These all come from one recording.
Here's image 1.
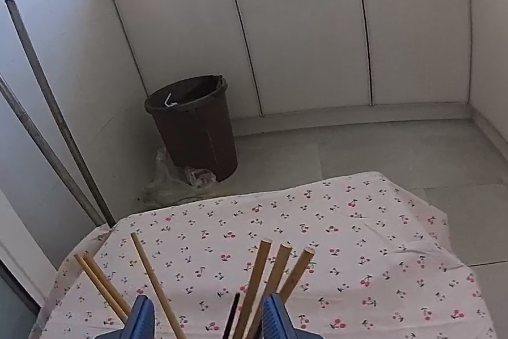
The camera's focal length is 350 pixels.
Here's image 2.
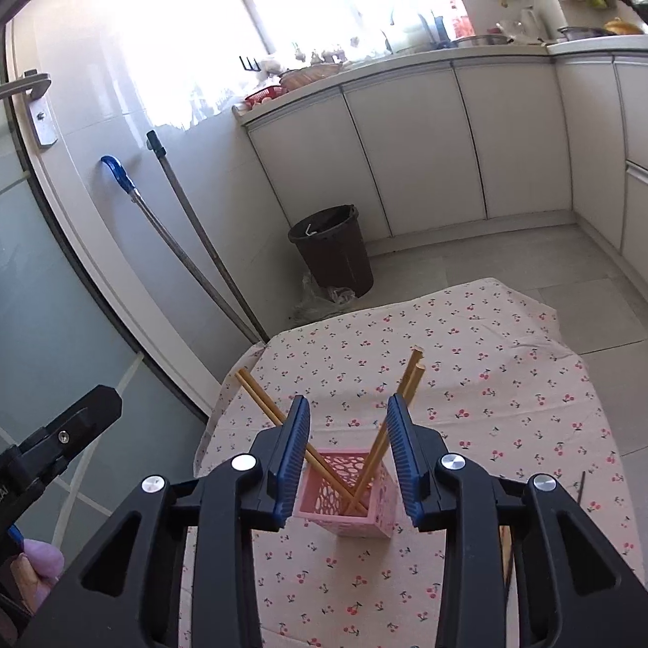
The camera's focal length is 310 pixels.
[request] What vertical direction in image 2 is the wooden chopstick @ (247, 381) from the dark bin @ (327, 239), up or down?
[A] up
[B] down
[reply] [B]
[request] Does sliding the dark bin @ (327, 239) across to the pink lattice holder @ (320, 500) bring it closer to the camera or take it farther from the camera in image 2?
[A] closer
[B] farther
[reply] [A]
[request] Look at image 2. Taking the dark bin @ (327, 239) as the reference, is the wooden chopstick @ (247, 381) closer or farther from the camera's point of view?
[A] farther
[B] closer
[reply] [B]
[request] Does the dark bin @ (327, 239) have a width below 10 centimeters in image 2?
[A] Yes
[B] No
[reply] [B]
